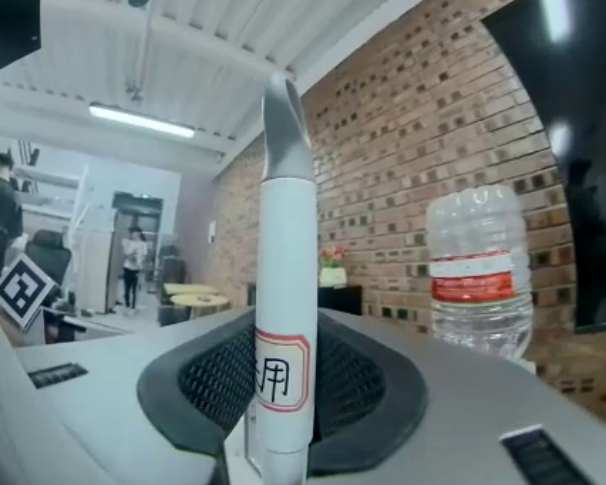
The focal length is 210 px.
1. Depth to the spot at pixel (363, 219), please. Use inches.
46.0 inches
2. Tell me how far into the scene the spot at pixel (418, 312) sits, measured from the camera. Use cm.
92.5 centimeters
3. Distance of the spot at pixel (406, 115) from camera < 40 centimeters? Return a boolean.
false
